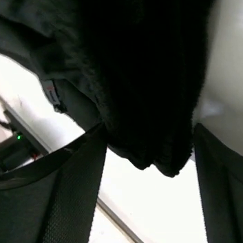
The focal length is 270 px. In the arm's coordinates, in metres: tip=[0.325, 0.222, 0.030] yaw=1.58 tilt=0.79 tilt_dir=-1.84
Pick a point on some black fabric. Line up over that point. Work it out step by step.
Black fabric: pixel (134, 34)
Going straight down, the gripper lands at: (149, 131)
Gap right in the picture ≈ -0.001 m
Gap up in the picture ≈ 0.060 m
Picture right, in the arm's axes = (cos(yaw), sin(yaw)) = (cos(1.58), sin(1.58)) = (-0.009, 1.000)
Picture up, in the arm's axes = (-sin(yaw), cos(yaw)) = (-1.000, -0.009)
Move = gap right × picture right + gap up × picture up = -0.001 × (-0.009, 1.000) + 0.060 × (-1.000, -0.009) = (-0.060, -0.002) m
New position = tip + move = (0.325, 0.222) + (-0.060, -0.002) = (0.265, 0.220) m
Distance to move = √((-0.060)² + (-0.002)²) = 0.060 m
Already lined up (within 0.02 m)? 0.060 ≥ 0.02, so no
